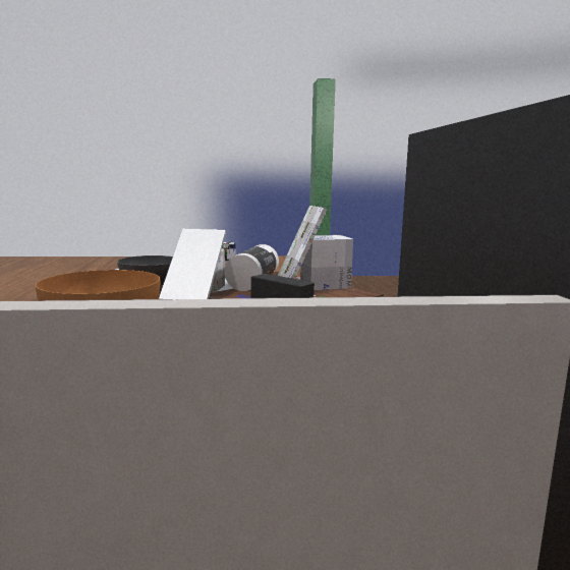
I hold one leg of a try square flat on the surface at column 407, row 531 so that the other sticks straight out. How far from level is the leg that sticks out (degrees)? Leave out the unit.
0
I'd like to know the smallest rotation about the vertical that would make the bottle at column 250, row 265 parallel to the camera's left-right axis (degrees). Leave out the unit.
77
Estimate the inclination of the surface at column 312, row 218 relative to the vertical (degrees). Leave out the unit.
24
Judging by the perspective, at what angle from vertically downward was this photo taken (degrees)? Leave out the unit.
78
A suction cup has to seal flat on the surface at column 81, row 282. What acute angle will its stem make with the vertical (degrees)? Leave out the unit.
79
